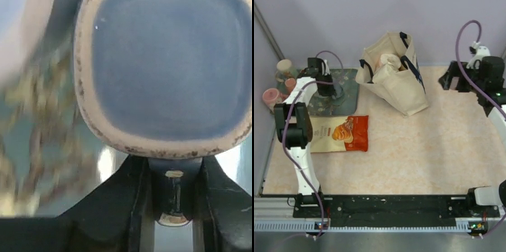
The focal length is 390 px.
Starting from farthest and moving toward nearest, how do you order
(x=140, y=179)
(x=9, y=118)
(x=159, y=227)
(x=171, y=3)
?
1. (x=159, y=227)
2. (x=9, y=118)
3. (x=140, y=179)
4. (x=171, y=3)

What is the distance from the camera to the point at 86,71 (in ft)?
0.29

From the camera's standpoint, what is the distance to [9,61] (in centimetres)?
8.6

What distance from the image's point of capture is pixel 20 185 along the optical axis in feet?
0.67

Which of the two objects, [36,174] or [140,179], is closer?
[140,179]

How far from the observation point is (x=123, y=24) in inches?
3.30

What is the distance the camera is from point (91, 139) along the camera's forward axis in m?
0.20

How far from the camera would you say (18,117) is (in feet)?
0.62

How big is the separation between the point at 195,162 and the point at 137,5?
0.148 ft

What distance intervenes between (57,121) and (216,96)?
117 mm

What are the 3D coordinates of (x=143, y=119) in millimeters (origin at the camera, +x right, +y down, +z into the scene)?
(4, -2, 91)

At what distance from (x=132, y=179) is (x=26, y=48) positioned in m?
0.04

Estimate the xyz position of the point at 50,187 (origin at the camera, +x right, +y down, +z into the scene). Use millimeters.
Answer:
(-37, 31, 204)

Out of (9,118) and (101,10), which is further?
(9,118)

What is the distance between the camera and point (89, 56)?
0.09m

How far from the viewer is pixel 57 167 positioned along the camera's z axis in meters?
0.20

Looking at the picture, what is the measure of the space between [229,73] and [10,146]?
13.5cm

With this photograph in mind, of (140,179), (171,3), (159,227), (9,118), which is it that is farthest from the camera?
(159,227)

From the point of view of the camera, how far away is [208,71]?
0.09 m

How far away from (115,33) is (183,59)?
0.052 feet

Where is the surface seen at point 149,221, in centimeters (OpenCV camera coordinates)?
(0.6, 2.3, 9.8)
